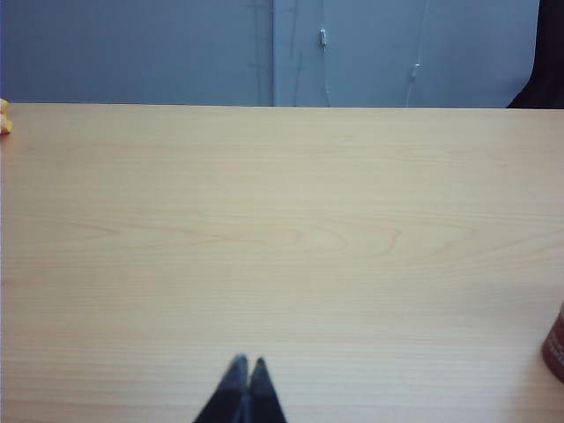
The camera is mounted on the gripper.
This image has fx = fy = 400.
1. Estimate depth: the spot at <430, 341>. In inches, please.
11.0 in
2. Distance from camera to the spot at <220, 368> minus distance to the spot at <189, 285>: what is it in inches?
-2.6 in
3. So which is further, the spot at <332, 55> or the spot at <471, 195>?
the spot at <332, 55>
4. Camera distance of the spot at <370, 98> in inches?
79.1 in
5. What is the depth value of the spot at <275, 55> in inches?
75.2 in
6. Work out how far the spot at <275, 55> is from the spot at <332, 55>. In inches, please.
10.7 in
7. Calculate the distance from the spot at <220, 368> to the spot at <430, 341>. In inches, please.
5.7 in
